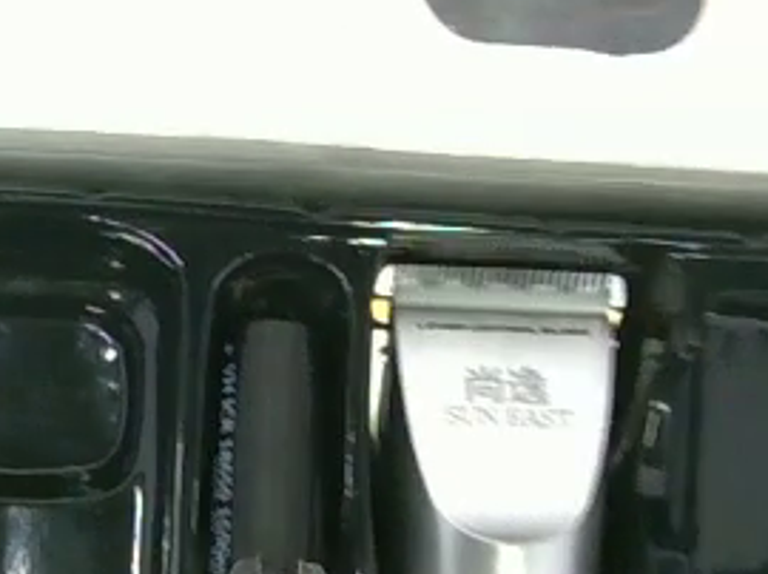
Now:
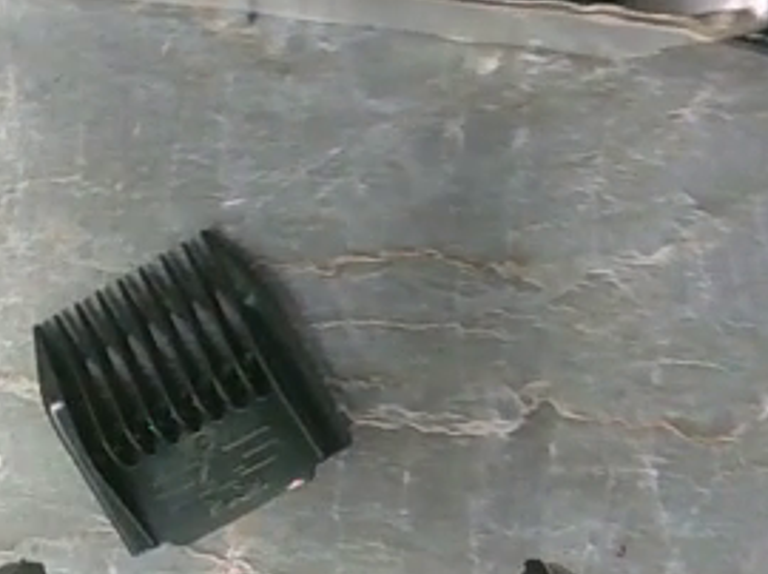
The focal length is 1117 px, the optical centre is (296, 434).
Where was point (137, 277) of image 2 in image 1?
out of view
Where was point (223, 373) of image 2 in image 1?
out of view
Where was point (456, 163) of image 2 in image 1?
out of view
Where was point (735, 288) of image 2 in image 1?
out of view
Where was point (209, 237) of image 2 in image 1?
out of view
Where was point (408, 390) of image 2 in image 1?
out of view
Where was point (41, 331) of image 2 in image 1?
out of view
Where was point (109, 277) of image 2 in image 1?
out of view
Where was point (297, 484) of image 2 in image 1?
out of view
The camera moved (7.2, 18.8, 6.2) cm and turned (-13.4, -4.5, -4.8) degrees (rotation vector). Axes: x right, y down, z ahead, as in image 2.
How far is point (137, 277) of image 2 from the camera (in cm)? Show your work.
Match in image 1: out of view, so can't triangulate
Depth ≈ 21.3 cm
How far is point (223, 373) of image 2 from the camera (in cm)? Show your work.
Match in image 1: out of view, so can't triangulate
Depth ≈ 20.8 cm
